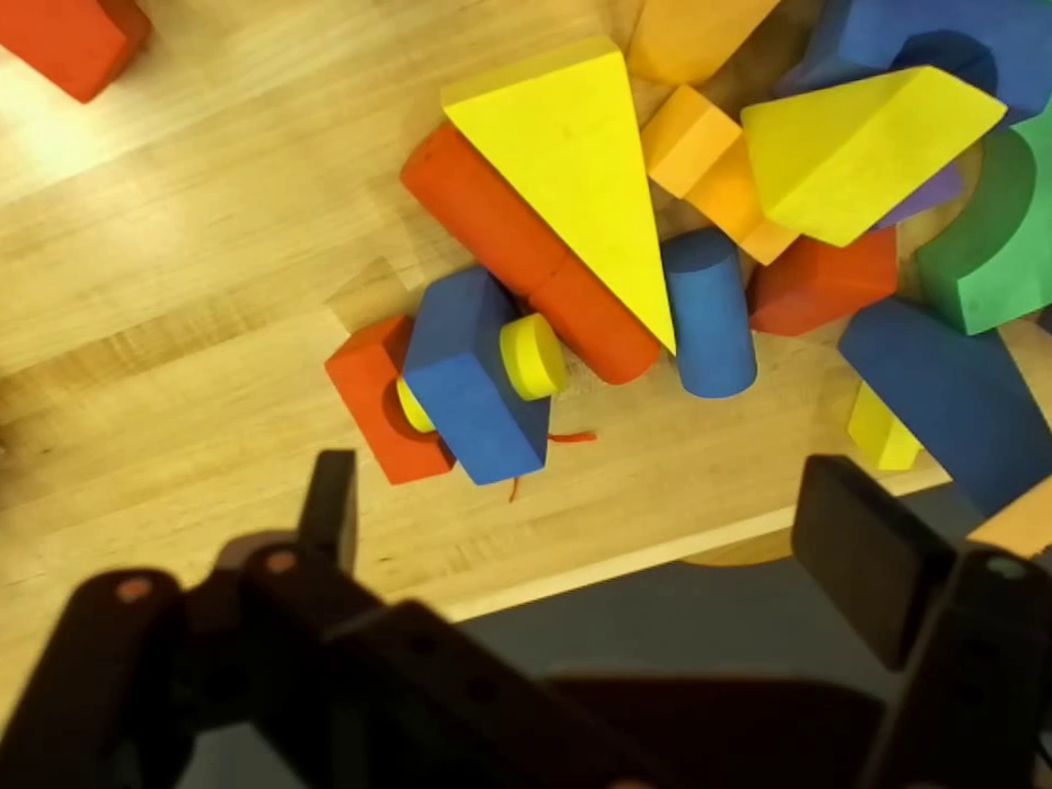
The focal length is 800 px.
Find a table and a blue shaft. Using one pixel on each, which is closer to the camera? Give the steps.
Table: at (166, 460), depth ~ 48.0 cm
Blue shaft: at (712, 324), depth ~ 38.3 cm
Compare the depths: 38.3 < 48.0
Closer: blue shaft
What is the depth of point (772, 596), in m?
1.92
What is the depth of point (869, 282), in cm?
35.9
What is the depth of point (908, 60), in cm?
29.4
